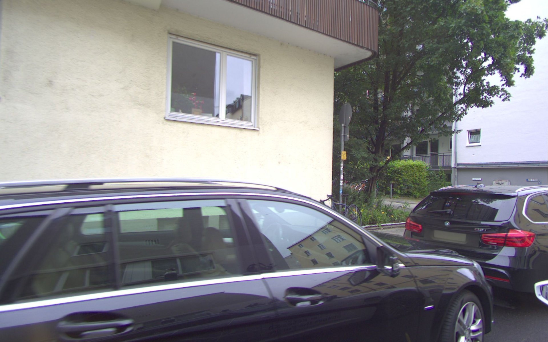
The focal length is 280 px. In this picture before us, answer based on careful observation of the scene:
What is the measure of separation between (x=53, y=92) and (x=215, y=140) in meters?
2.56

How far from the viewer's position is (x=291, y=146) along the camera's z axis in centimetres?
636

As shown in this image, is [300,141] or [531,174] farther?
[531,174]

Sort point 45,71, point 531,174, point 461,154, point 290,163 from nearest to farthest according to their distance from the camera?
point 45,71 < point 290,163 < point 531,174 < point 461,154

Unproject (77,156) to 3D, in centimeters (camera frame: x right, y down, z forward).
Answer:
(-307, -25, 436)

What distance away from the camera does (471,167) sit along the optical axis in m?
18.6

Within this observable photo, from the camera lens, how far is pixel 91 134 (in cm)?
446

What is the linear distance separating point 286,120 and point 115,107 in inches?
132

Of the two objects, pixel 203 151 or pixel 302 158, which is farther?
pixel 302 158

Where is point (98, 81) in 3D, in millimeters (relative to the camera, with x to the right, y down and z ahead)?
(-2850, -1412, 4500)

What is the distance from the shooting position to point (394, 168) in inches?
730

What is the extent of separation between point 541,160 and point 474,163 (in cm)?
322

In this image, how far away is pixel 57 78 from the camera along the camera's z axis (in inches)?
166

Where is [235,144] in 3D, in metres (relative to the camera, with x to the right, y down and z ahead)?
(-0.82, -0.56, 5.68)

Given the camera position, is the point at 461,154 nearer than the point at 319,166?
No

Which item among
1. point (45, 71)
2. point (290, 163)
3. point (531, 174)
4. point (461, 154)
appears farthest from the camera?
point (461, 154)

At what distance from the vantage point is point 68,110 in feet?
14.0

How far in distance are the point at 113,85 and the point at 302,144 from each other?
3.87 meters

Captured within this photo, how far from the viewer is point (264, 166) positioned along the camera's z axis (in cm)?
601

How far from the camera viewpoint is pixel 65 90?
168 inches

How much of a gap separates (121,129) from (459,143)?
21.1m

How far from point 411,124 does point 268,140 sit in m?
5.14

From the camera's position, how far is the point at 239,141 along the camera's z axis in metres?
5.75
